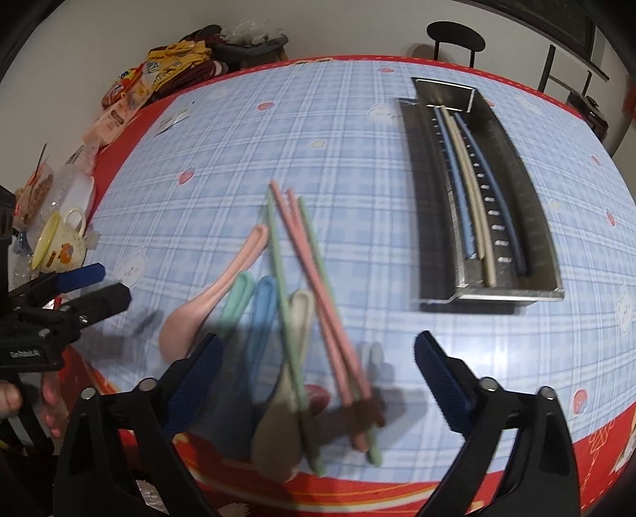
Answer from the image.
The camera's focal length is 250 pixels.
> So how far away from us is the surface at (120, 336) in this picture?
19.5 cm.
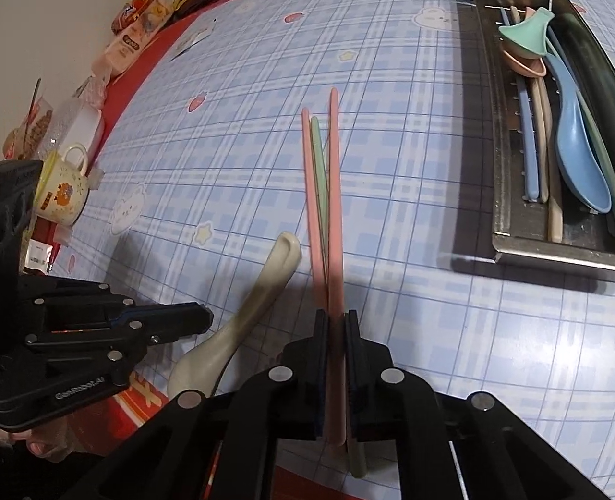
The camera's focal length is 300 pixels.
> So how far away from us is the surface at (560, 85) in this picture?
11.2 cm.
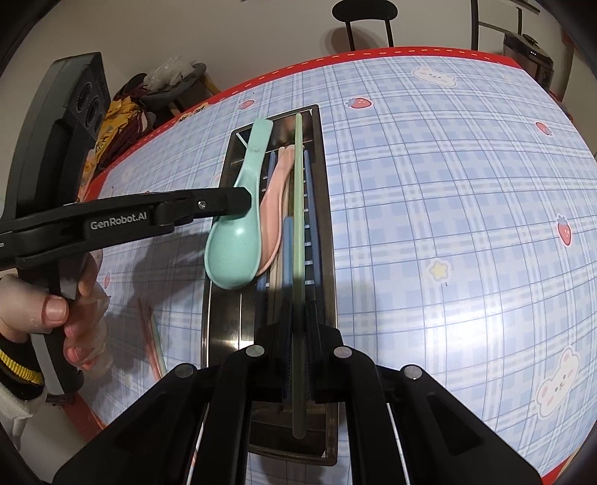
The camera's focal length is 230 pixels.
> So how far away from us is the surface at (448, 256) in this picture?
14.4 cm.
